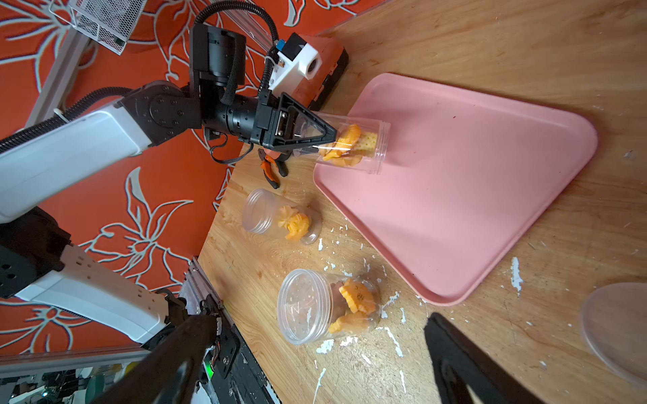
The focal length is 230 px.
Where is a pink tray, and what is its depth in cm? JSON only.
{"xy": [486, 156], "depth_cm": 25.8}
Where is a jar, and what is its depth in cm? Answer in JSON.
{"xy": [327, 305], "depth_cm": 21.4}
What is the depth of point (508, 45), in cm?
28.0
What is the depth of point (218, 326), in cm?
50.7
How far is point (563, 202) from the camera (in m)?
0.207
